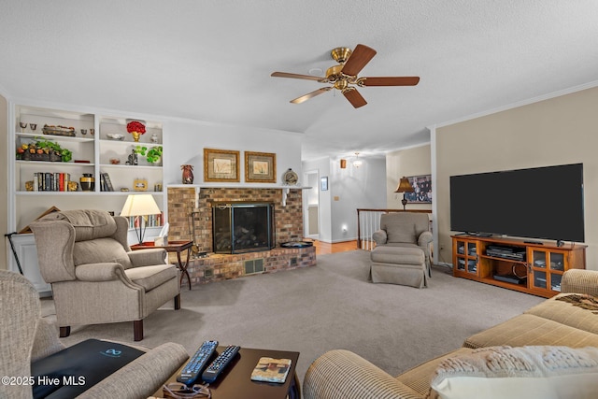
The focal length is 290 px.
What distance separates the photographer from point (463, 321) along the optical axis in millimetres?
2576

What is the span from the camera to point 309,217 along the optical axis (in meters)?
8.21

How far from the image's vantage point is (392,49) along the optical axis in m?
2.35

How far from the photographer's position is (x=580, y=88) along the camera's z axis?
10.4 ft

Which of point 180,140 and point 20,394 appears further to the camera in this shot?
point 180,140

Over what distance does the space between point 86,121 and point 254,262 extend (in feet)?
9.94

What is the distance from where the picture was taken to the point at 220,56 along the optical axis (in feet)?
7.93

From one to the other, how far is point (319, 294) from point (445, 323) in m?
1.35

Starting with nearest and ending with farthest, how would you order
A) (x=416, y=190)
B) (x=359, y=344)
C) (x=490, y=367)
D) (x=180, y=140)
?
(x=490, y=367), (x=359, y=344), (x=180, y=140), (x=416, y=190)

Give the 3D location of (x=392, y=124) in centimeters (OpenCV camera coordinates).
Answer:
(152, -121, 468)

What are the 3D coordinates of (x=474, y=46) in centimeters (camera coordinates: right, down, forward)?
(141, -124, 233)

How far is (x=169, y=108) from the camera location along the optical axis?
12.4 feet

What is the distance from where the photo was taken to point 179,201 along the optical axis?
4195 mm

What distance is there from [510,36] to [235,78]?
2325 millimetres

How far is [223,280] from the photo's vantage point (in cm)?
406

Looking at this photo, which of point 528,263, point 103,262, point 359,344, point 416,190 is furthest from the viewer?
point 416,190

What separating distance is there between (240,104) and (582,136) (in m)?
3.92

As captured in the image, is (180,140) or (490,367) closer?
(490,367)

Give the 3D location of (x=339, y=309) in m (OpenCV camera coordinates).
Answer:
(0.41, 1.11, 2.89)

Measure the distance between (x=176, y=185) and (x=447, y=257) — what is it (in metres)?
4.27

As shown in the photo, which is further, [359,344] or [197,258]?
[197,258]

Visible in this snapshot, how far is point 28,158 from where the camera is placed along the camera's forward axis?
3.47 m

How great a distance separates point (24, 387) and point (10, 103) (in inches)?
163
